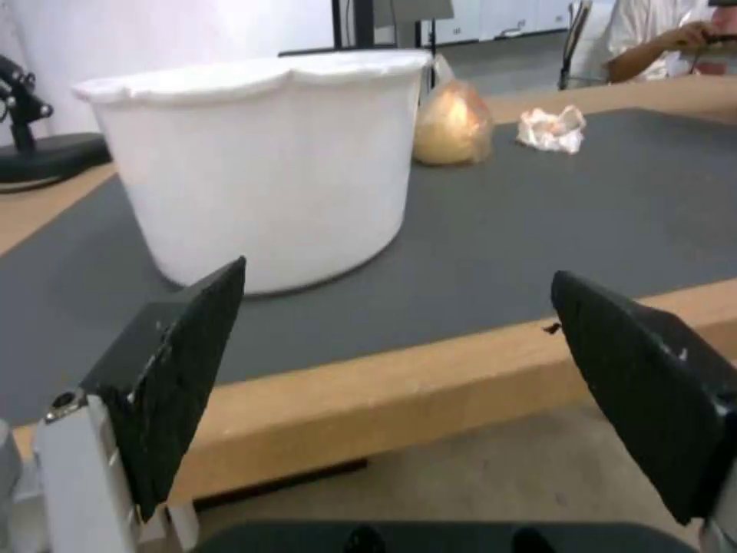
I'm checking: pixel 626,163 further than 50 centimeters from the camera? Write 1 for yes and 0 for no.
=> 0
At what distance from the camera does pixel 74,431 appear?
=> 6.4 centimeters
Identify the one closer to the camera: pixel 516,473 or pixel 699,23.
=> Pixel 516,473
